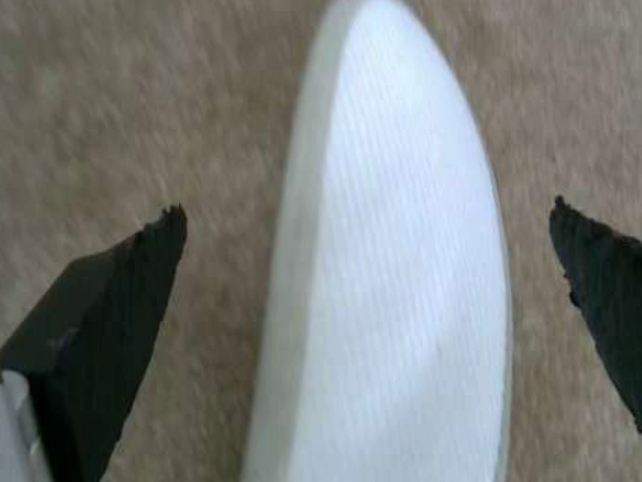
### So how far away from us is pixel (519, 466) in this picture?
0.179 metres

### Estimate the distance from the camera to pixel (167, 340).
0.159 metres

### Pixel (156, 299) is how far from the camera?
0.107 metres

### In this photo, does pixel (608, 292) lie less than 0.2 metres from the point the shot was taken from? (Y/N)
Y

### How much distance separates the camera from pixel (239, 195)?
0.182 metres

